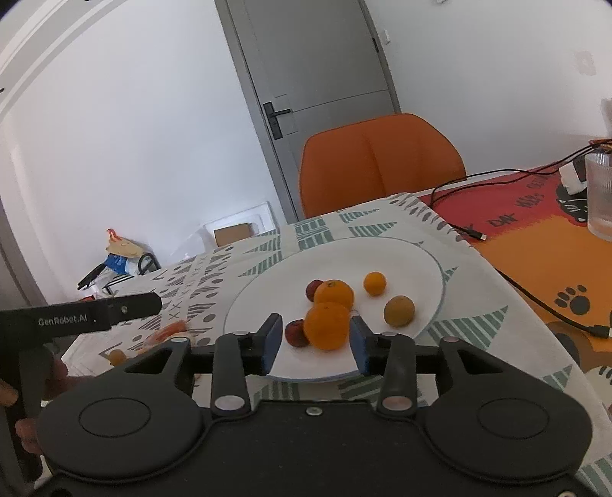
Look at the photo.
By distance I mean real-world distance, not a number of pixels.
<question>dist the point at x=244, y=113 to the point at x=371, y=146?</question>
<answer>Somewhere around 1.07 m.</answer>
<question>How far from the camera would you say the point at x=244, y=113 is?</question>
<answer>Roughly 1.52 m from the viewpoint.</answer>
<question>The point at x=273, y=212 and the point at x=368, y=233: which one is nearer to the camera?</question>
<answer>The point at x=368, y=233 is the nearer one.</answer>
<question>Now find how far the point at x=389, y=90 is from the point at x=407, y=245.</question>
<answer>Roughly 1.61 m.</answer>
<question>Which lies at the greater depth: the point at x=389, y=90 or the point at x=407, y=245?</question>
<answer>The point at x=389, y=90 lies farther out.</answer>
